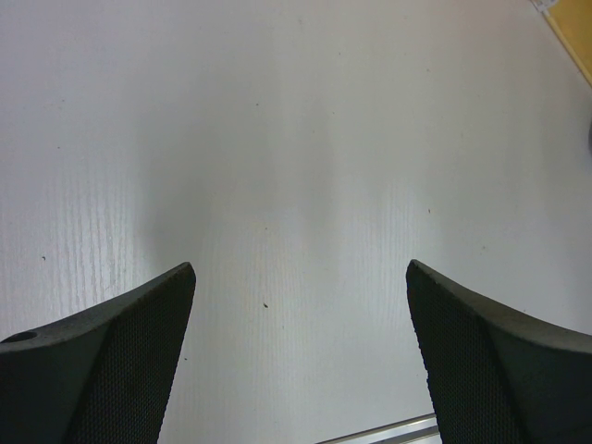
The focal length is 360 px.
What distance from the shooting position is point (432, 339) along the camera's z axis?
11.8 cm

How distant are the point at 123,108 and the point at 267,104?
0.108 m

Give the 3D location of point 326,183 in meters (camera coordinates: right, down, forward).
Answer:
(0.022, -0.035, 0.315)

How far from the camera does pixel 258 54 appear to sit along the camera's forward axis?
0.954 ft

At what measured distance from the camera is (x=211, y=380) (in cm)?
28.3

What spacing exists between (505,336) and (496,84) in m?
0.394

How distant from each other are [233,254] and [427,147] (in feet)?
0.703

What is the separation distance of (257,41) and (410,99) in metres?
0.153

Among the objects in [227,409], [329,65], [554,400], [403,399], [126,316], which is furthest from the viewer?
[403,399]

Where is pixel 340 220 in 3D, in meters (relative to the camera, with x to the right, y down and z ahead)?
(0.035, -0.003, 0.321)

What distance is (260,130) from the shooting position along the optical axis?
0.293 metres

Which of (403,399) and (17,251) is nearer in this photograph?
(17,251)

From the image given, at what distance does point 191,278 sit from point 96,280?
14.6cm

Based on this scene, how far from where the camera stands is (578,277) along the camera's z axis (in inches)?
17.55

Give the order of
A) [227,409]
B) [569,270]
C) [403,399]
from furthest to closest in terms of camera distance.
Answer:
[569,270] > [403,399] > [227,409]

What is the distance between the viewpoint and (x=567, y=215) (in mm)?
435

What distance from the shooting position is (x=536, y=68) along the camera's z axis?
1.342 feet

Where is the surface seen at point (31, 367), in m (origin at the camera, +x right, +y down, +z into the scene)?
(-0.046, 0.025, 0.061)

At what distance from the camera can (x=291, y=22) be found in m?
0.300

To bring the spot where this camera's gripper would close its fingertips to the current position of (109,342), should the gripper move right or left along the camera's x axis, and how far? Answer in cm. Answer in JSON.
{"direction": "left", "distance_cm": 4.4}

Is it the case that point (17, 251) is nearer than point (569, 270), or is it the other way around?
point (17, 251)

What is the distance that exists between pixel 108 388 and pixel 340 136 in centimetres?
27.4

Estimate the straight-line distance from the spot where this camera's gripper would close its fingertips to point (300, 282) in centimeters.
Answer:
16.3

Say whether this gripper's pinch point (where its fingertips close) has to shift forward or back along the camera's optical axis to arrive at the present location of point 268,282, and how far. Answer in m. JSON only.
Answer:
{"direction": "forward", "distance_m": 0.149}

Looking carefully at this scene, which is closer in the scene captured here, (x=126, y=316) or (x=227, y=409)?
(x=126, y=316)

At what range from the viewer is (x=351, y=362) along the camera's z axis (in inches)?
12.96

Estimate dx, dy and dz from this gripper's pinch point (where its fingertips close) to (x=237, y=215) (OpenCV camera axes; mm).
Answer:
(-49, -25, 138)
